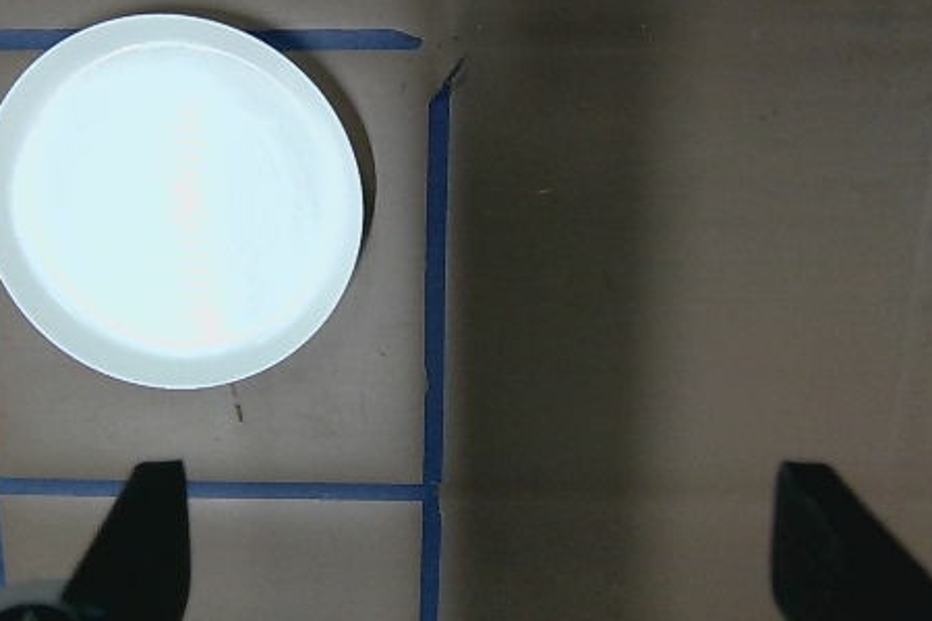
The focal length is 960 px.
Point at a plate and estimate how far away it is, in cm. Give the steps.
Pixel: (170, 183)
Endpoints: (170, 15), (170, 388)
Size in the image = 388 - 15 = 373 px
True size ≈ 18.4 cm
Distance = focal length × true size / size in the image = 960 × 18.4 / 373 = 47.4 cm
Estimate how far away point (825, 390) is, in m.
0.476
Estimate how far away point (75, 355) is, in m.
0.474
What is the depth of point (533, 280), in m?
0.470
